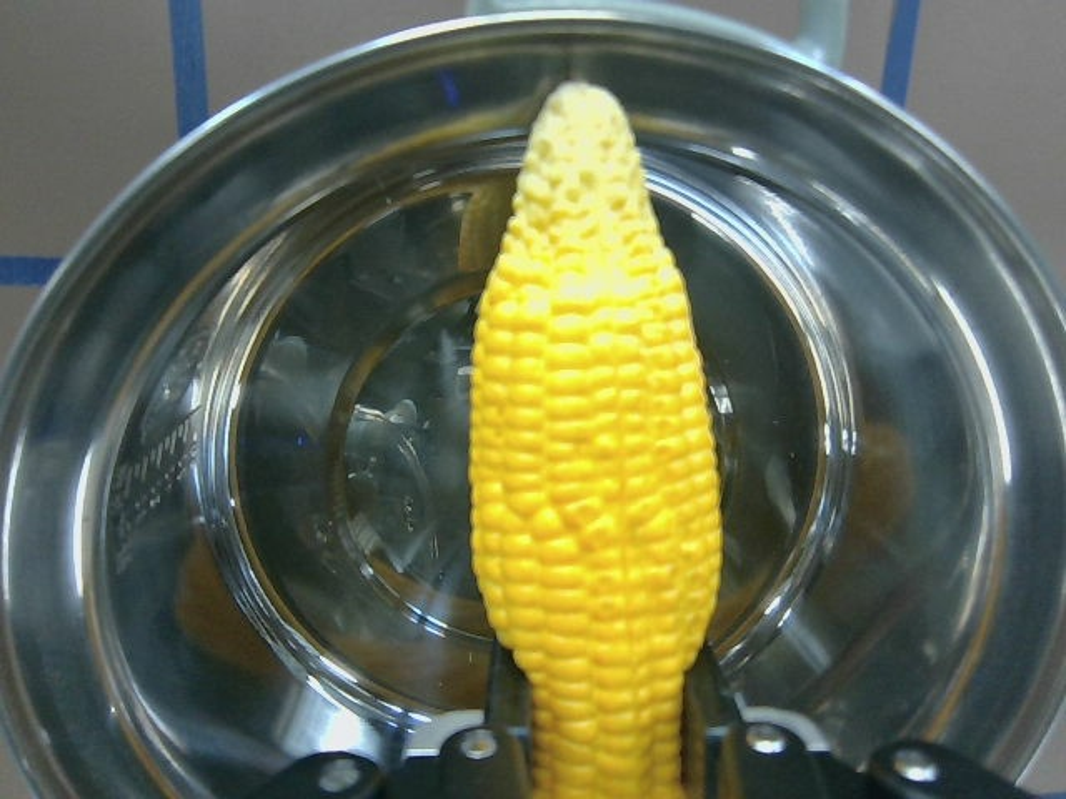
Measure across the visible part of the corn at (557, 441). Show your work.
True size ≈ 4.1 cm
Edges: (471, 444), (712, 438)
Size in the image = √((712 − 471)² + (444 − 438)²) = 241 px
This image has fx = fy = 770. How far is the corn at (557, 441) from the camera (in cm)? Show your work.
Distance = focal length × true size ÷ size in the image = 770 × 4.1 ÷ 241 = 13.1 cm
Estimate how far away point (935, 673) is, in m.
0.20
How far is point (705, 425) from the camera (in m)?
0.13
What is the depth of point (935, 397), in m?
0.19
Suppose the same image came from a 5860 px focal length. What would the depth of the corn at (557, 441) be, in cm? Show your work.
Distance = focal length × true size ÷ size in the image = 5860 × 4.1 ÷ 241 = 99.7 cm
